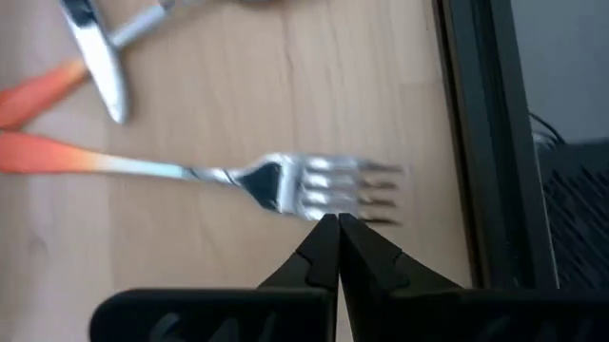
camera-to-point at (405, 56) distance (inches) = 4.9
the point at (287, 116) depth value (inches) = 5.2
depth at the point at (308, 174) (inches) = 5.0
measured depth of the point at (227, 156) (inches) = 5.3
the point at (296, 217) z-depth (inches) = 5.1
the point at (431, 100) camera depth (inches) = 4.8
the point at (488, 235) z distance from camera (inches) = 4.2
spatial distance the point at (405, 56) to the point at (227, 156) (inches) = 3.4
